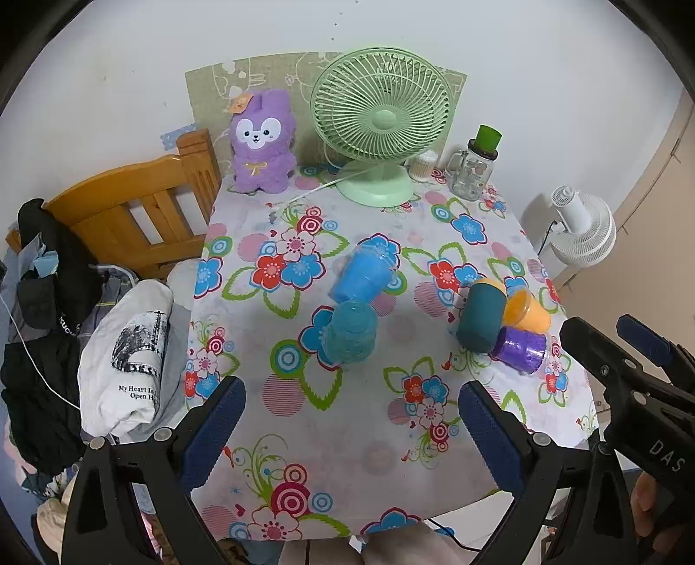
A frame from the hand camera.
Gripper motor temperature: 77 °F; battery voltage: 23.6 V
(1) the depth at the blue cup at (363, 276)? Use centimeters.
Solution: The camera is 36.2 cm from the blue cup at (363, 276).
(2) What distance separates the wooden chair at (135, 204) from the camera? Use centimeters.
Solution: Its depth is about 51.9 cm.
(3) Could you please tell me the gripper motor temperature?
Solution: The gripper motor temperature is 77 °F.
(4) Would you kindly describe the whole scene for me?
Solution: A table with a colourful floral cloth stands against a pale wall, with several coloured cups, a fan, a stuffed toy and a glass jar on it. To the left, clothes are piled beside a wooden backrest, and another fan is to the right. Black gripper parts reach in from the bottom and right edges.
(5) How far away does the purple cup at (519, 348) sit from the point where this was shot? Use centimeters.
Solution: Close to 33.6 cm.
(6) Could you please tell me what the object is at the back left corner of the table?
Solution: A purple plush toy
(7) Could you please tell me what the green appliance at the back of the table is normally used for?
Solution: Blowing air to cool people
